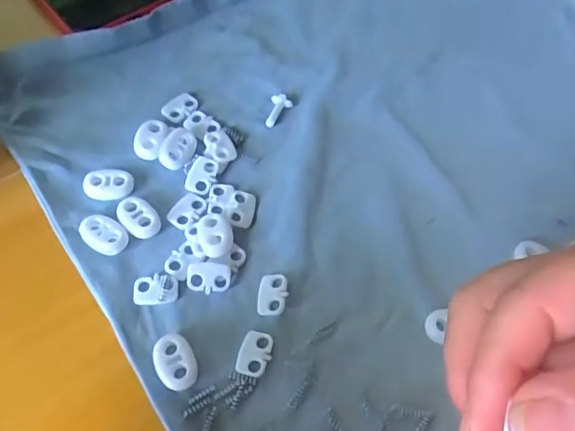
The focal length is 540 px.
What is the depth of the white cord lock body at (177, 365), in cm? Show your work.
Edge pixels: (175, 333), (175, 391)
Actual size ≈ 2.3 cm
Apparent size = 391 - 333 = 58 px
Distance from the camera = focal length * actual size / apparent size = 540 * 2.3 / 58 = 21.4 cm
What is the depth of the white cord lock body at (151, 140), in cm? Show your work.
Edge pixels: (158, 120), (141, 158)
Actual size ≈ 2.1 cm
Apparent size = sqrt((158 - 141)^2 + (158 - 120)^2) = 42 px
Distance from the camera = focal length * actual size / apparent size = 540 * 2.1 / 42 = 27.0 cm
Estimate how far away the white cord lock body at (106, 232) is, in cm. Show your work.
Edge pixels: (83, 220), (124, 248)
Actual size ≈ 2.2 cm
Apparent size = sqrt((124 - 83)^2 + (248 - 220)^2) = 50 px
Distance from the camera = focal length * actual size / apparent size = 540 * 2.2 / 50 = 23.8 cm
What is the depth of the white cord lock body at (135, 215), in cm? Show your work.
Edge pixels: (122, 200), (154, 235)
Actual size ≈ 2.2 cm
Apparent size = sqrt((154 - 122)^2 + (235 - 200)^2) = 47 px
Distance from the camera = focal length * actual size / apparent size = 540 * 2.2 / 47 = 25.3 cm
